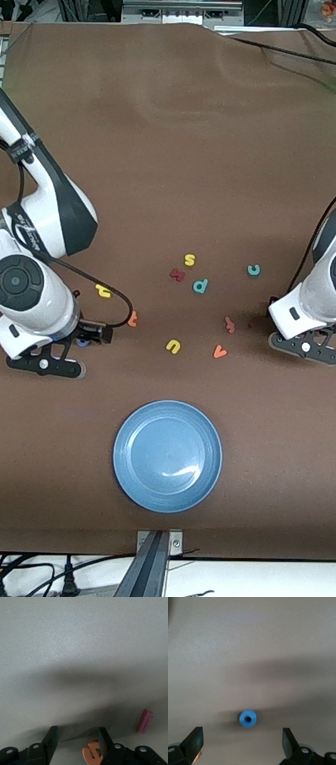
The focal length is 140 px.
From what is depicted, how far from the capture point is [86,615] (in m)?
0.136

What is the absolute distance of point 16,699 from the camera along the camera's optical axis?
14.5 cm

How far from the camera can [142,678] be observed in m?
0.148

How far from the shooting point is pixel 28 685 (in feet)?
0.471

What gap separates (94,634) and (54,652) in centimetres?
4.5

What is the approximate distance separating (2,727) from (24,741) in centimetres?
2.8

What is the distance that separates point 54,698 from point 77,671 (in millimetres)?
38

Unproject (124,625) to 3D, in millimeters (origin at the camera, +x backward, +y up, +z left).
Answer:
(-139, 58, -42)

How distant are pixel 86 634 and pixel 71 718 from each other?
0.092 m

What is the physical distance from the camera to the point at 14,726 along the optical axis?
0.489ft

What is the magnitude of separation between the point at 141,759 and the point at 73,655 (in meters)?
0.108

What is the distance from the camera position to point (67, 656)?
0.463ft

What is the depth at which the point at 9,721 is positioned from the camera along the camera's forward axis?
14.8 cm

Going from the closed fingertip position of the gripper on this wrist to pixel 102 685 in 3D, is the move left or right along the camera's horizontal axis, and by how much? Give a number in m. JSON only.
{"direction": "right", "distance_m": 0.027}

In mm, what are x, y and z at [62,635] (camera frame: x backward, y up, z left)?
(-138, 46, 21)

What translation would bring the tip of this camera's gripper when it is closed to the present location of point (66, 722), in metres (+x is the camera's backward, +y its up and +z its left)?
(0.013, 0.017, 0.012)

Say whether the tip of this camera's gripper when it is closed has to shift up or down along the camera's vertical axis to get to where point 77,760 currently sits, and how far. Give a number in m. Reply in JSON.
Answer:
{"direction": "down", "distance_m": 0.030}

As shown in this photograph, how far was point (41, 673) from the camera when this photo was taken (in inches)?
5.60

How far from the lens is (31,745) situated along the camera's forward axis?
0.116m

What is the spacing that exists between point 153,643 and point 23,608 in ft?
0.450

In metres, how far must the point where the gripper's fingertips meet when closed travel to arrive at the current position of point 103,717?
0.039

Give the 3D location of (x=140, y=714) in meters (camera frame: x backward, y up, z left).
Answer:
(-0.154, -0.039, -0.066)
